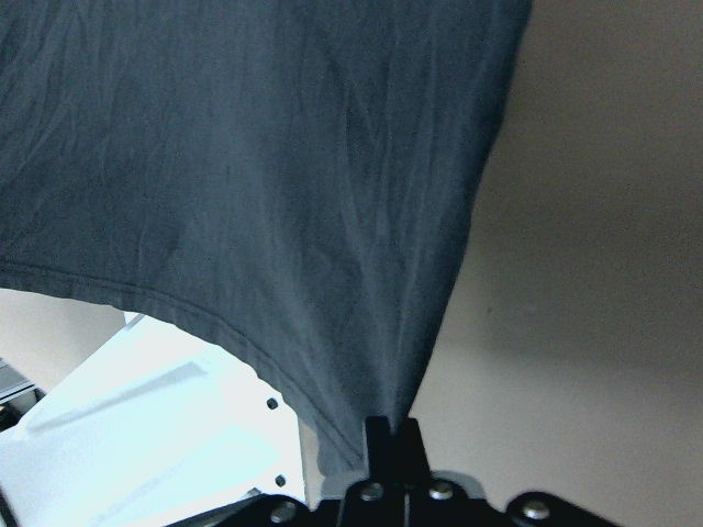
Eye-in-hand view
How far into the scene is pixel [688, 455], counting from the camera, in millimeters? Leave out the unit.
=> 234
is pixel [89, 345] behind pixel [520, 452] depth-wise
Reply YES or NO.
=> YES.
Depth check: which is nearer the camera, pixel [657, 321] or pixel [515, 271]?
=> pixel [657, 321]
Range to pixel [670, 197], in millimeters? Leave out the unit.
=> 211
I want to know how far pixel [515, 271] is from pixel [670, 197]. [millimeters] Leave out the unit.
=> 77
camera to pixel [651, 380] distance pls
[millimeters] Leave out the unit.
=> 236
